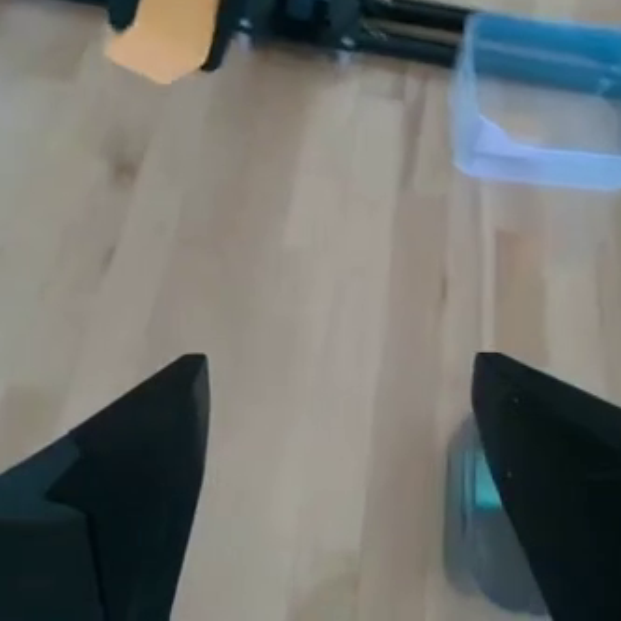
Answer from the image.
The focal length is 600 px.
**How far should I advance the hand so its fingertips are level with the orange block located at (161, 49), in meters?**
~0.137 m

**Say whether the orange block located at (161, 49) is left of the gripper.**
yes

